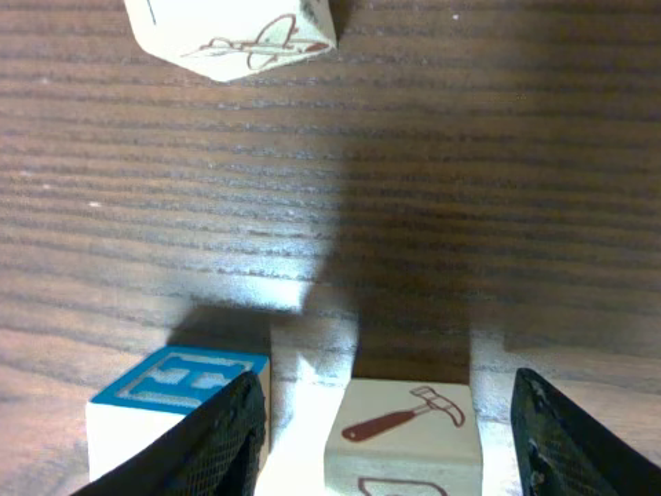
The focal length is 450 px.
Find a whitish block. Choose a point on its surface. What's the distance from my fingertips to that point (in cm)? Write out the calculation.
Where the fingertips would meet: pixel (379, 410), depth ≈ 9.5 cm
Whitish block: pixel (404, 449), depth ≈ 8.5 cm
Forward = object depth - fingertip depth = 8.5 - 9.5 = -1.0 cm
Right of the fingertips ≈ 0.5 cm
Down from the fingertips ≈ 0.4 cm
Distance = √(forward² + right² + down²) = √((-1.0)² + 0.5² + 0.4²) = 1.2 cm
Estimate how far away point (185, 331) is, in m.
0.117
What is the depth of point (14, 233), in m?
0.118
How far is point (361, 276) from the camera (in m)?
0.110
